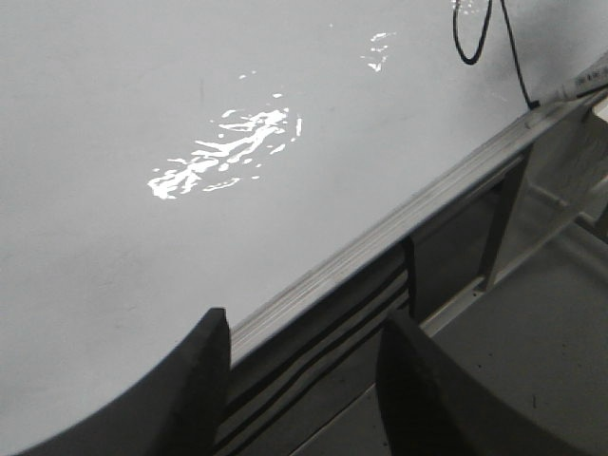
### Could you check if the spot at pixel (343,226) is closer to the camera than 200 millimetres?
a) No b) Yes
a

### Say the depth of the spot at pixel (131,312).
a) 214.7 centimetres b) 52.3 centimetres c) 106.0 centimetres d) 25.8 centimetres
d

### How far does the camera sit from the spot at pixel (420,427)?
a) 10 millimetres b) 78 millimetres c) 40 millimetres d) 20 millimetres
b

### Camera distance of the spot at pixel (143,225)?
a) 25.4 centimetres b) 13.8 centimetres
a

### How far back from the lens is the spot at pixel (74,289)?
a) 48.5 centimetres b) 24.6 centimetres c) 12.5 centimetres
b

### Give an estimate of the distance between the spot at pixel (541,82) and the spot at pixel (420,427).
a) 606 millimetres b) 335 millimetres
b

